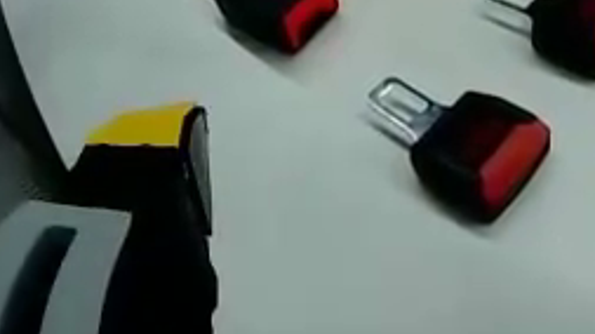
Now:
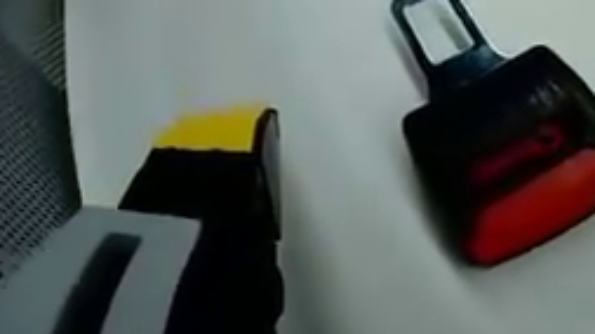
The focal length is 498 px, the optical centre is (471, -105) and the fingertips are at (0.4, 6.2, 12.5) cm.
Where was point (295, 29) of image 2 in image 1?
[298, 139]
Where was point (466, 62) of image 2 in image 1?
[428, 114]
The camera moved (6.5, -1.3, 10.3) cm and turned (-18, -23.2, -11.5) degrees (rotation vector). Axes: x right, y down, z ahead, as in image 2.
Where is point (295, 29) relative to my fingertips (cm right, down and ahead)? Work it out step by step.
In image 1: (298, 139)
Lens distortion: too large to triangulate
Depth ~ 18.2 cm
Right of the camera ~ -6.9 cm
Down from the camera ~ 5.2 cm
Offset = (right, down, depth) - fingertips = (-6.9, 5.2, 18.2) - (0.4, 6.2, 12.5) = (-7.3, -1.0, 5.7) cm
Would the fingertips close on that exact spot? no
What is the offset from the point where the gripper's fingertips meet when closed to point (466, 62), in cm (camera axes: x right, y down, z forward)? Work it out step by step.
In image 1: (428, 114)
Lens distortion: too large to triangulate
Depth ~ 15.0 cm
Right of the camera ~ -0.2 cm
Down from the camera ~ 5.2 cm
Offset = (right, down, depth) - fingertips = (-0.2, 5.2, 15.0) - (0.4, 6.2, 12.5) = (-0.6, -1.0, 2.5) cm
Would the fingertips close on that exact spot? no
